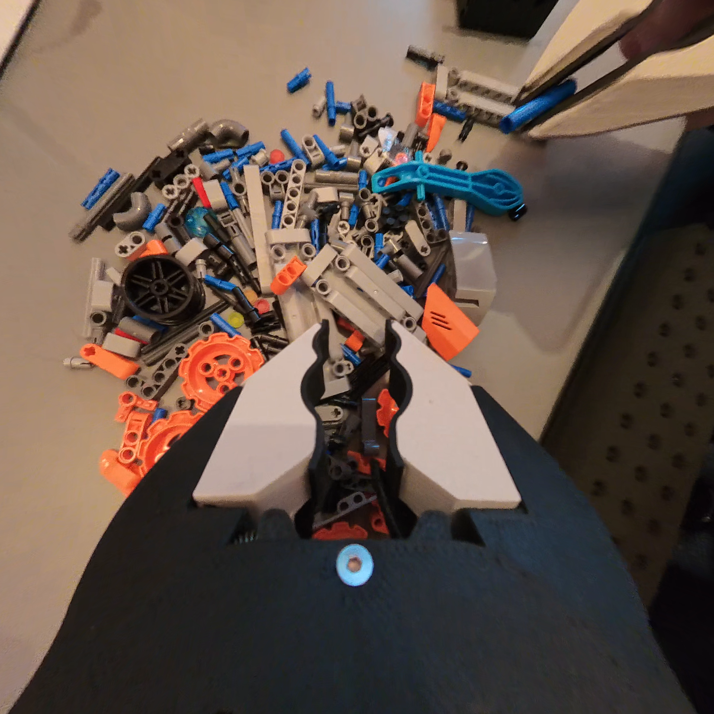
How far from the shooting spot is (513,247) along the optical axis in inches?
7.72

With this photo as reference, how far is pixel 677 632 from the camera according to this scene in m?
0.170

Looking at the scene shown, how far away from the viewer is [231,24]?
172mm

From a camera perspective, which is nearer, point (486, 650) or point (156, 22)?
point (486, 650)

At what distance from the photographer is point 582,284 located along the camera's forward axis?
0.668 ft

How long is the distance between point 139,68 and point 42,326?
0.146 metres

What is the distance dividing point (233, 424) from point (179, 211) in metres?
0.132

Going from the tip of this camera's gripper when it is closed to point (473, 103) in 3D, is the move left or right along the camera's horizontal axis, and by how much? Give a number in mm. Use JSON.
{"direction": "right", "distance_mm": 73}

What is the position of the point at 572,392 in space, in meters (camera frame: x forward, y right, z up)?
(0.189, 0.136, -0.022)

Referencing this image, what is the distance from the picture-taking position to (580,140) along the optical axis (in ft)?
0.696

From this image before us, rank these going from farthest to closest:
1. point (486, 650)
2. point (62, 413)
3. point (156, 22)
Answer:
point (156, 22) > point (62, 413) > point (486, 650)

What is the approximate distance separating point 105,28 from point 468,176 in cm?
21.1

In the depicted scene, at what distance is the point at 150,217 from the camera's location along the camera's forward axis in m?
0.152

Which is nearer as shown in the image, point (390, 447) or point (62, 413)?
point (390, 447)

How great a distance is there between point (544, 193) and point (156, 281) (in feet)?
0.793

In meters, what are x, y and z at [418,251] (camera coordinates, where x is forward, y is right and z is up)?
(0.178, 0.036, 0.063)

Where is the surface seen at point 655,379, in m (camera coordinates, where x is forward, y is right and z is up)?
(0.184, 0.183, -0.014)

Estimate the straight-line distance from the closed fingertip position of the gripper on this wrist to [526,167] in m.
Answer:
0.168

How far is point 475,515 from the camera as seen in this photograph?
60 millimetres

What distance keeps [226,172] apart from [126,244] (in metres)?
0.063

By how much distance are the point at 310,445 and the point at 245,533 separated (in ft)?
0.073

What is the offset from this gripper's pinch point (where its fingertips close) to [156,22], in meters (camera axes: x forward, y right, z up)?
(0.013, -0.110, 0.168)

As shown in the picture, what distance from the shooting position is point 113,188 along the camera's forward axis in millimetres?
149

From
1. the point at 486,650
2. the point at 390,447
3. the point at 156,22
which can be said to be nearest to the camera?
the point at 486,650

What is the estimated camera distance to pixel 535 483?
0.066m

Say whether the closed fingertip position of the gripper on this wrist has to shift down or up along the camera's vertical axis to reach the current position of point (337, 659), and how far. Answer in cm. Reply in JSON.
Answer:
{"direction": "down", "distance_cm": 5.6}
